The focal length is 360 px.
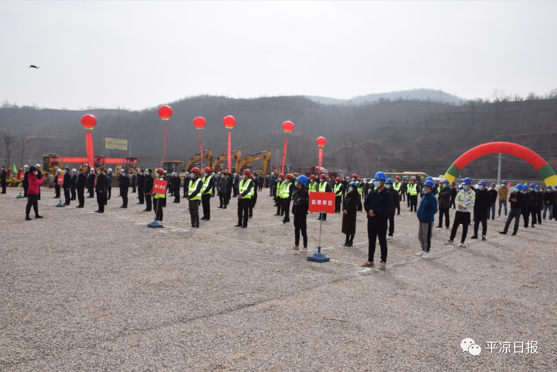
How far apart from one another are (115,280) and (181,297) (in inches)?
58.4

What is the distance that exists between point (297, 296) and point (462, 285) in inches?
129

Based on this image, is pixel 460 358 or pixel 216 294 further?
pixel 216 294

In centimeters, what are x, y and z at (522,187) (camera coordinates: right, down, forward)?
(989, 5, 1477)

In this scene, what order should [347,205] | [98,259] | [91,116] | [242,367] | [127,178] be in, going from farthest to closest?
[91,116], [127,178], [347,205], [98,259], [242,367]

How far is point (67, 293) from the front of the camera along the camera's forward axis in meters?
5.36

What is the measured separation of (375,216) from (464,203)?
482 cm

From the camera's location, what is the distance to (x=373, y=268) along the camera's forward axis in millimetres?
7723

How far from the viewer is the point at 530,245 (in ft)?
38.4

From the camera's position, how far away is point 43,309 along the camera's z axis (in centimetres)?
470

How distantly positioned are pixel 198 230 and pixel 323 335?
8.26m

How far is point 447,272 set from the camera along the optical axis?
7688mm

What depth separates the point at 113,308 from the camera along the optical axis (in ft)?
15.8

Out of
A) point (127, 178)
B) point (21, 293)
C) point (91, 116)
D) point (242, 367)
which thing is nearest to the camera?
point (242, 367)

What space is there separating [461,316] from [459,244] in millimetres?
6919

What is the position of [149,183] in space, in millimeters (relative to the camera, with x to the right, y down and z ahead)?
(-5806, -131, 16359)

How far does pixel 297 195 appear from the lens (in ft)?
29.7

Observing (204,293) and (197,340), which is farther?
(204,293)

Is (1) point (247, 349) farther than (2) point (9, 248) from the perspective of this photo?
No

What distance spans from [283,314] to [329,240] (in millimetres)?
6297

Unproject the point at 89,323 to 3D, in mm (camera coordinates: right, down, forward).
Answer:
(-2233, 1625, 4305)

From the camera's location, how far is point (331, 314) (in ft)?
16.0

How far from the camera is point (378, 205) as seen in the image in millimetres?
7707
